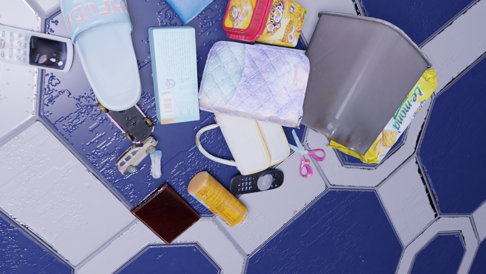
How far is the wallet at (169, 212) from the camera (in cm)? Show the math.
Opposite edges: (147, 195), (184, 231)
True size ≈ 11.0 cm
Size in pixels = √((184 - 147)² + (231 - 195)²) = 52 px
Focal length ≈ 350 px
Distance = focal length · true size / size in pixels = 350 · 11.0 / 52 = 74.0 cm
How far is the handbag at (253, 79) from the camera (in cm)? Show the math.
Opposite edges: (203, 72), (305, 91)
True size ≈ 19.5 cm
Size in pixels = √((305 - 203)² + (91 - 72)²) = 104 px
Distance = focal length · true size / size in pixels = 350 · 19.5 / 104 = 65.6 cm
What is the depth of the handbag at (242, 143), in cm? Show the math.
Opposite edges: (195, 137), (289, 155)
True size ≈ 20.1 cm
Size in pixels = √((289 - 195)² + (155 - 137)²) = 96 px
Distance = focal length · true size / size in pixels = 350 · 20.1 / 96 = 73.3 cm
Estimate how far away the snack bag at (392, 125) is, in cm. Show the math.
Opposite edges: (330, 147), (435, 69)
True size ≈ 29.7 cm
Size in pixels = √((435 - 330)² + (147 - 69)²) = 131 px
Distance = focal length · true size / size in pixels = 350 · 29.7 / 131 = 79.4 cm
